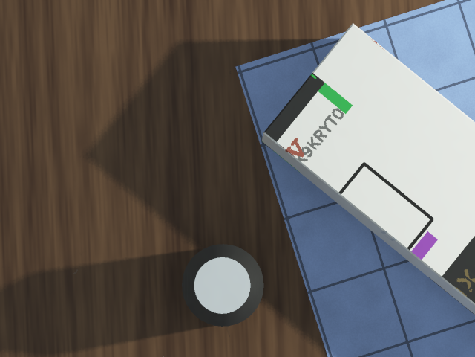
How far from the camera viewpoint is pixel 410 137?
991 mm

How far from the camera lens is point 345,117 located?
99.1 cm

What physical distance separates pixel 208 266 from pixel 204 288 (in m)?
0.012

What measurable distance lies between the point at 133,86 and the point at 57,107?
0.046 m

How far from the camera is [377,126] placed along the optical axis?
0.991 metres

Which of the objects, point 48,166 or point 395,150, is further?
point 48,166

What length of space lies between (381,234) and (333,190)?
49 mm

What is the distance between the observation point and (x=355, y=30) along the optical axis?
994mm

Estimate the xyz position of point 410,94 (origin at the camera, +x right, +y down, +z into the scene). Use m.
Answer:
(0.095, -0.046, 0.992)

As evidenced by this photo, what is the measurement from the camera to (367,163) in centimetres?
99.0

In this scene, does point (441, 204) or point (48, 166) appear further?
point (48, 166)

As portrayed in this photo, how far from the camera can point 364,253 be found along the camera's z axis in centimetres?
105.2

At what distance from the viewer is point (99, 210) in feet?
3.458

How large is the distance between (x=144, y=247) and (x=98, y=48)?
0.393 feet

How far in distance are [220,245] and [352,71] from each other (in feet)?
0.396

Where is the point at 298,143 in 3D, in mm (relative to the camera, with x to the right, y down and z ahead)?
(34, -19, 991)

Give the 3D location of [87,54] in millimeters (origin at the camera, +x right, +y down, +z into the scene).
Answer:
(-88, -73, 1059)

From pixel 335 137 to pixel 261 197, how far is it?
82mm

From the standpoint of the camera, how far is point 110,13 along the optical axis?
1.060 metres

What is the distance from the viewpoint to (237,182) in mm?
1055
